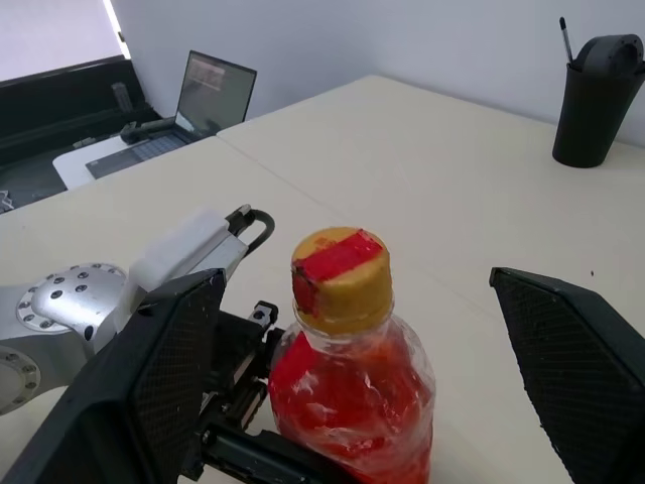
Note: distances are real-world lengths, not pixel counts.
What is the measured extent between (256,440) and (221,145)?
1.792 feet

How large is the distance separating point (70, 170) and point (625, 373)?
105.7 cm

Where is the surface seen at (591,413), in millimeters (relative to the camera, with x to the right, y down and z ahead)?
(45, 29, 68)

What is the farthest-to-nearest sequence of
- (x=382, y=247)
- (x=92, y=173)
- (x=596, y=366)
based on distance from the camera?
(x=92, y=173) → (x=382, y=247) → (x=596, y=366)

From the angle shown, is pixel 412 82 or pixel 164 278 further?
pixel 412 82

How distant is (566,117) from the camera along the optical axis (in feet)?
1.58

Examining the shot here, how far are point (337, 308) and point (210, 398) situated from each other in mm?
100

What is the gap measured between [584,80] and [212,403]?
0.50 meters

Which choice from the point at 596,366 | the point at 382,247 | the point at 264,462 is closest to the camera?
the point at 596,366

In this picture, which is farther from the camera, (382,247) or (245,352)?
(245,352)

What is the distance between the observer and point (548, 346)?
0.262 feet

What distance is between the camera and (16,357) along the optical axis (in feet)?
0.66

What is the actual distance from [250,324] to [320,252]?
0.10 meters

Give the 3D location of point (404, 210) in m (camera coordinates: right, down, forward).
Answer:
(0.094, -0.036, 0.463)

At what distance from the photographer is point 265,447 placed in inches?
6.11

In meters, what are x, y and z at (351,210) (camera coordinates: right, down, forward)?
(0.033, -0.036, 0.473)

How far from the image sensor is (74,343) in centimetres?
20.7

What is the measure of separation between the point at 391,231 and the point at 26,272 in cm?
40.2

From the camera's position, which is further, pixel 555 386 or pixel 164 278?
pixel 164 278

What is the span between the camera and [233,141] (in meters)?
0.64

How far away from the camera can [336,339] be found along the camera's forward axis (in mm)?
119

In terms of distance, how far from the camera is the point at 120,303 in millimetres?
163

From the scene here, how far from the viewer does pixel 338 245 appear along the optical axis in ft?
0.38
